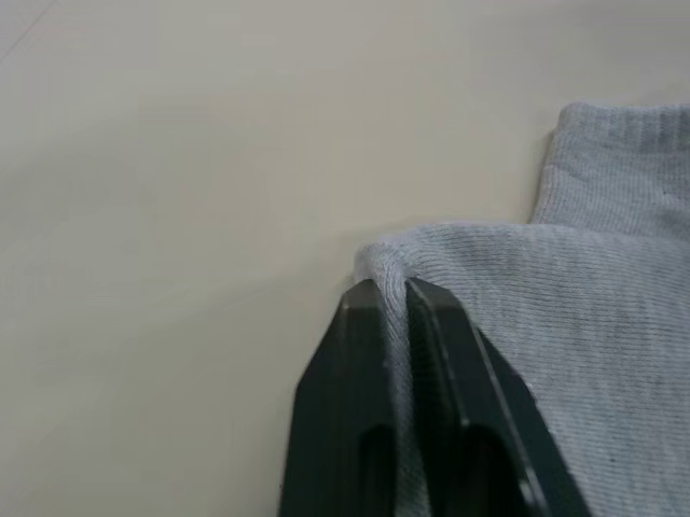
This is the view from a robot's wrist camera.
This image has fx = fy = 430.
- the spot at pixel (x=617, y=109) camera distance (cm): 12
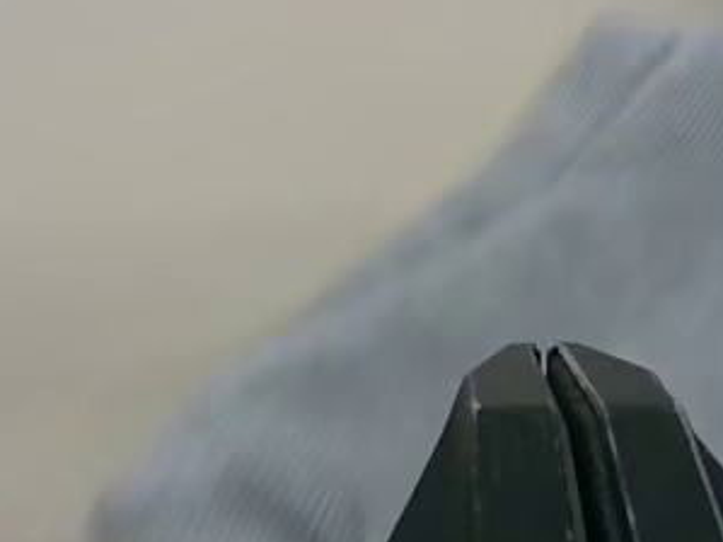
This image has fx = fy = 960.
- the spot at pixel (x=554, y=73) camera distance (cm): 18
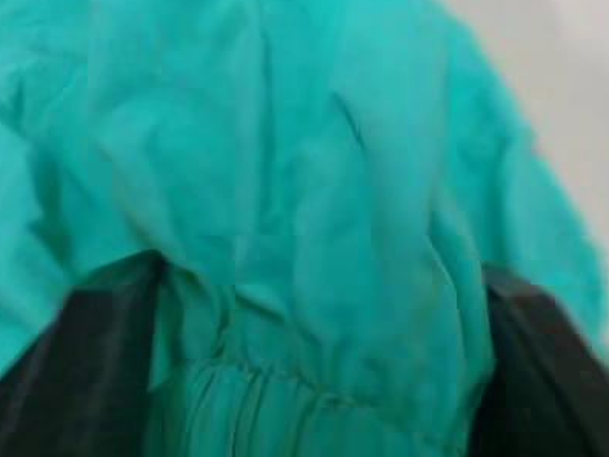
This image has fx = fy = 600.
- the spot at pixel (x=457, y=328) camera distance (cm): 8
